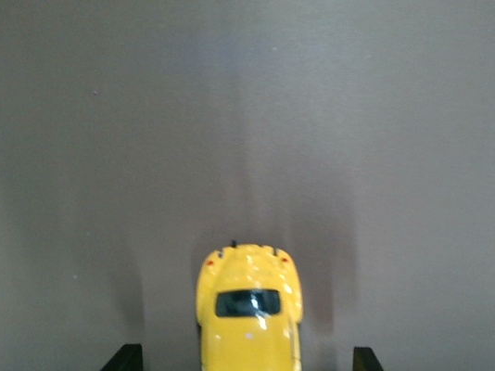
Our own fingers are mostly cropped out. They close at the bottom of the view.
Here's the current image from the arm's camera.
What is the Euclidean distance from the gripper fingertips to the yellow beetle car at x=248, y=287? Answer in mm.
Answer:
I'd put it at 42 millimeters.
